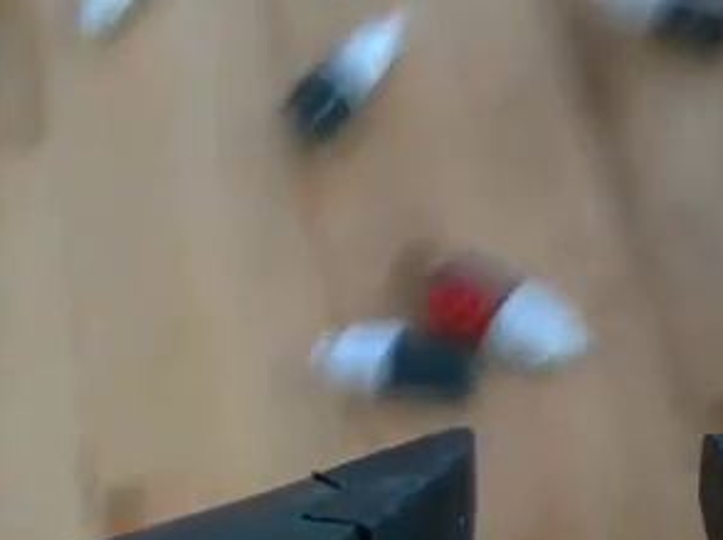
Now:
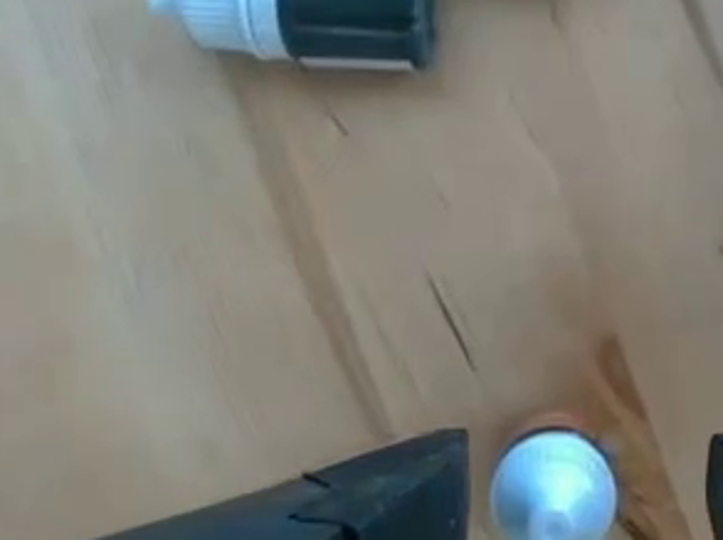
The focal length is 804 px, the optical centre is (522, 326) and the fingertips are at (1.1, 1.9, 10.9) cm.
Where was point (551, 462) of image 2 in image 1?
out of view
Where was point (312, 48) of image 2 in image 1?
[399, 395]
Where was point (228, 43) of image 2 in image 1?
[350, 386]
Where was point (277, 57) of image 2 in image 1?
[378, 391]
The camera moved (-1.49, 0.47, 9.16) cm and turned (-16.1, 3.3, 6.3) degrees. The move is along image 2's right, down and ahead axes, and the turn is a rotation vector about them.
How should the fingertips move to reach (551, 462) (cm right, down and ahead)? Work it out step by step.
Same point in image 1: out of view, so can't triangulate
Depth by eye ≈ 12.1 cm
Right of the camera = (x - centre x) * depth / focal length = (551 - 522) * 12.1 / 804 = 0.4 cm
Down from the camera = (y - centre y) * depth / focal length = (462 - 326) * 12.1 / 804 = 2.0 cm
Offset = (right, down, depth) - fingertips = (0.4, 2.0, 12.1) - (1.1, 1.9, 10.9) = (-0.7, 0.1, 1.2) cm
Would the fingertips close on that exact spot? maybe
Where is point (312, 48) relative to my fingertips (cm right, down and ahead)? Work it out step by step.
Same point in image 1: (399, 395)
Lens distortion: small
Corrected for the turn = (399, 395) rotated by (16.1, -3.3, -6.3) degrees = (345, 183)
Parallax in y = 183 - 48 = 135 px
Pixels from centre = 183 - 326 = -143 px
Depth = (focal length * move down - pixels from centre * move ahead) / parallax = (804 * 0.47 - (-143) * 9.16) / 135 = (377.88 - (-1309.88)) / 135 = 1687.76 / 135 = 12.5 cm
Right of the camera = (x - centre x) * depth / focal length = (312 - 522) * 12.5 / 804 = -3.3 cm
Down from the camera = (y - centre y) * depth / focal length = (48 - 326) * 12.5 / 804 = -4.3 cm
Offset = (right, down, depth) - fingertips = (-3.3, -4.3, 12.5) - (1.1, 1.9, 10.9) = (-4.4, -6.2, 1.6) cm
Would the fingertips close on that exact spot? no
